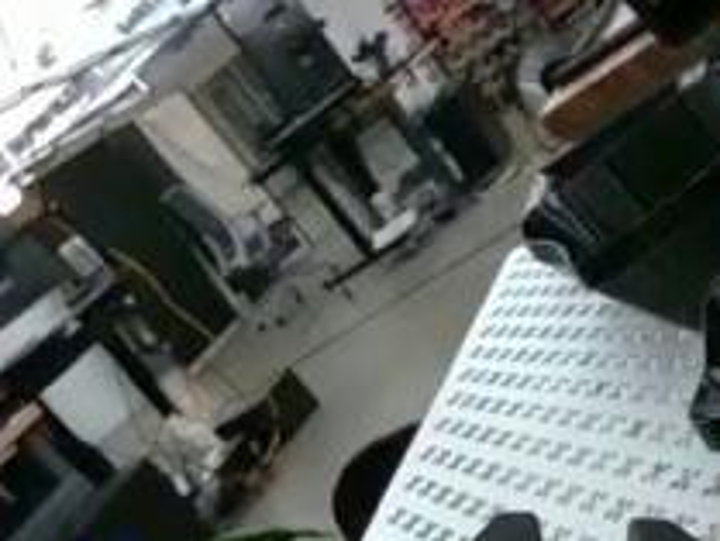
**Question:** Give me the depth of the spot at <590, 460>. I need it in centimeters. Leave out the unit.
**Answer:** 23.9

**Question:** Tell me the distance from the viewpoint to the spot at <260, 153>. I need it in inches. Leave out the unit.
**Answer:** 200.5

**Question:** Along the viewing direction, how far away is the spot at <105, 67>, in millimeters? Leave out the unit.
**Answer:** 5005

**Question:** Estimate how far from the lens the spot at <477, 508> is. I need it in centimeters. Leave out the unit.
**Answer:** 26.0

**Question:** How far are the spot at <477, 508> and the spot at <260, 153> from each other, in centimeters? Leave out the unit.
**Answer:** 488.6

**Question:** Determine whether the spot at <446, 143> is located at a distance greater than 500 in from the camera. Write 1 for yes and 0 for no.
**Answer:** 0

